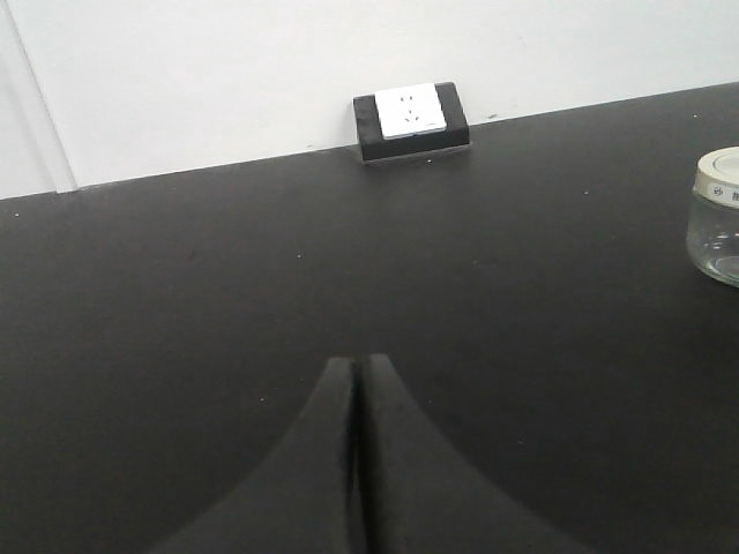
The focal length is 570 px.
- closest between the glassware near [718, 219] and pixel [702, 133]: the glassware near [718, 219]
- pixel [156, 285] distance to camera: 0.523m
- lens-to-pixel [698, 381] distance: 0.321m
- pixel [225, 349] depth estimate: 0.415m
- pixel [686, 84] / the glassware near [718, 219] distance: 0.575m
